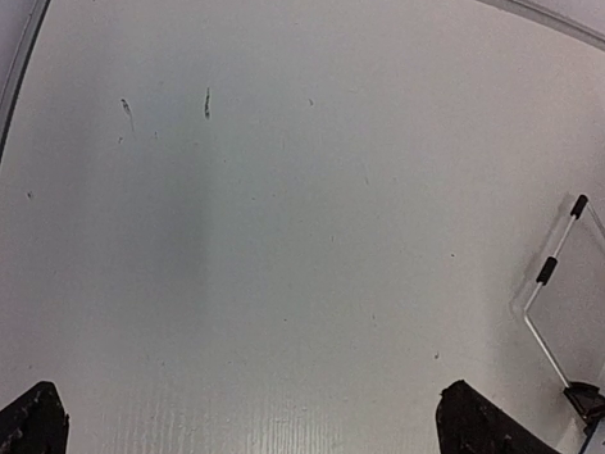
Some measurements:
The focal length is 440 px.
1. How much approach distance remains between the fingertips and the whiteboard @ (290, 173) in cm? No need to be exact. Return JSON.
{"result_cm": 24}
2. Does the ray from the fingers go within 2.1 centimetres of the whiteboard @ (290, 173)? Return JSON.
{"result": false}
